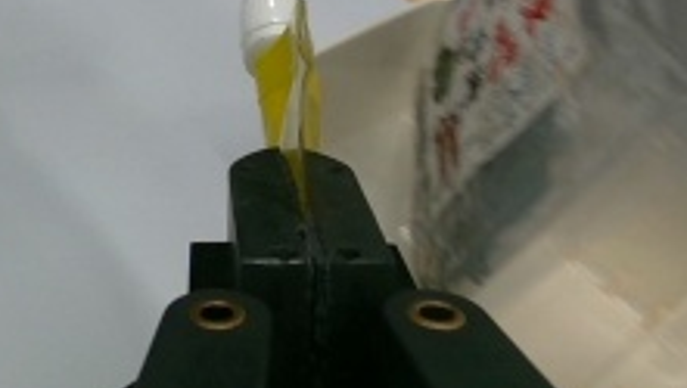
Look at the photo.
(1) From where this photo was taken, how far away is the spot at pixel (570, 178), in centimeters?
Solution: 23.6
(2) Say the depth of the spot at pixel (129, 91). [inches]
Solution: 16.6
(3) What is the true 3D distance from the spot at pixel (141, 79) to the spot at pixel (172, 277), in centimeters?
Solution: 15.1
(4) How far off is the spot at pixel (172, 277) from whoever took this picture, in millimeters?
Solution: 349
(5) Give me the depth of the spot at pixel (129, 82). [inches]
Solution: 16.7
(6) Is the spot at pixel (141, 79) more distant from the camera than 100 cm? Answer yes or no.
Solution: no
